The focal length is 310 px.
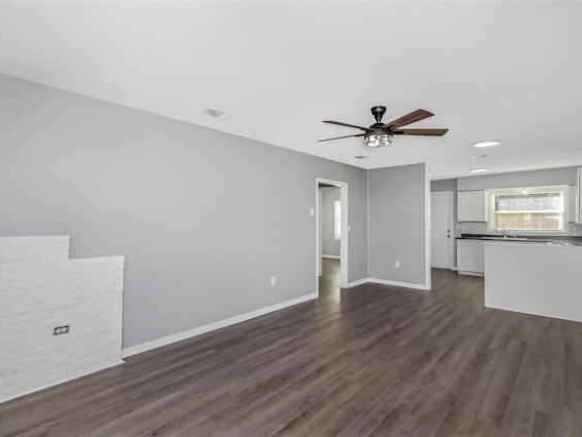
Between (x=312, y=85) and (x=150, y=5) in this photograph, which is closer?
(x=150, y=5)

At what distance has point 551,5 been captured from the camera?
1596 millimetres

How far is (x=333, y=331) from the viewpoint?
12.8 feet

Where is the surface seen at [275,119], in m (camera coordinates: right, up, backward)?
(-0.17, 1.13, -3.56)

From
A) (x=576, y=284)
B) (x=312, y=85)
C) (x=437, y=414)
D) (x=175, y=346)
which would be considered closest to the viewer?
(x=437, y=414)

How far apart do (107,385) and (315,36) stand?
126 inches

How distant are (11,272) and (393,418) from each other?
125 inches

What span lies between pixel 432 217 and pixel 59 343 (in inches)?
335

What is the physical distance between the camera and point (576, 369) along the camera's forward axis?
9.21 ft

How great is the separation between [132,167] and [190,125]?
2.84 ft

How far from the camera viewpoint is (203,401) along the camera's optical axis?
2455 mm

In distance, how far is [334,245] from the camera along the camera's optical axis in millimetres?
10906

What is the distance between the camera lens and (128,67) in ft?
8.03

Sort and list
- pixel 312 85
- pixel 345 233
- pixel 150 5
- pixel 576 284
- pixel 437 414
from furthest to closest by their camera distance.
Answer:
pixel 345 233 → pixel 576 284 → pixel 312 85 → pixel 437 414 → pixel 150 5

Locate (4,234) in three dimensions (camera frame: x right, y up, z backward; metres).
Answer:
(-2.31, -0.13, -2.62)

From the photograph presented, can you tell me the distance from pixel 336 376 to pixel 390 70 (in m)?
2.62

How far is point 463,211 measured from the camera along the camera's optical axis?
7.91 m

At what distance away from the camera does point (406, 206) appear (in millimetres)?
6310

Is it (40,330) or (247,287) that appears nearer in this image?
(40,330)

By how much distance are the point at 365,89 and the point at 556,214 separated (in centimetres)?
695

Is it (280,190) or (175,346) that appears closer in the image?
(175,346)

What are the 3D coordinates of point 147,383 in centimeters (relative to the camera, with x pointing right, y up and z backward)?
(-124, -143, -275)

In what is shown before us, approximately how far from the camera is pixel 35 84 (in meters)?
2.76
